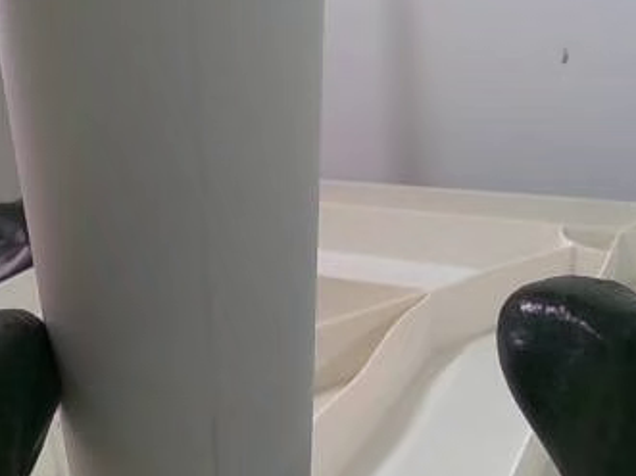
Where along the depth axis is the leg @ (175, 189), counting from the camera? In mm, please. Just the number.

77

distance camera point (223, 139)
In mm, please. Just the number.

77

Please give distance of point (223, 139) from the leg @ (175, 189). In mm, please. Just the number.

7

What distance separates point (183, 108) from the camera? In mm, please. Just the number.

74

